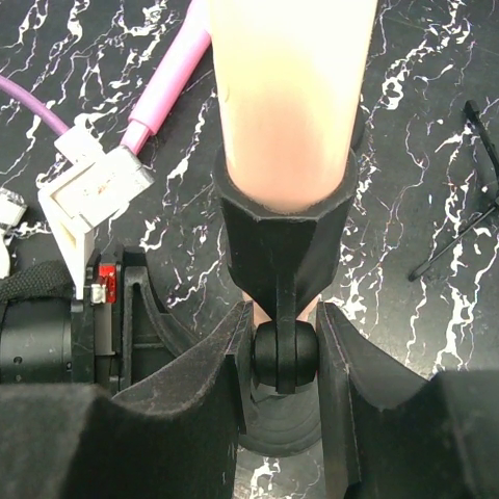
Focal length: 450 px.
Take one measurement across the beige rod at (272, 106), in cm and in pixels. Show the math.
Actual size: about 3.0 cm
Edges: (219, 106), (356, 106)
Size in the image = 356 - 219 = 137 px
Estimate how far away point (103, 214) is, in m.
0.212
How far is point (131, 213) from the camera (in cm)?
47.0
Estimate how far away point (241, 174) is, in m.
0.112
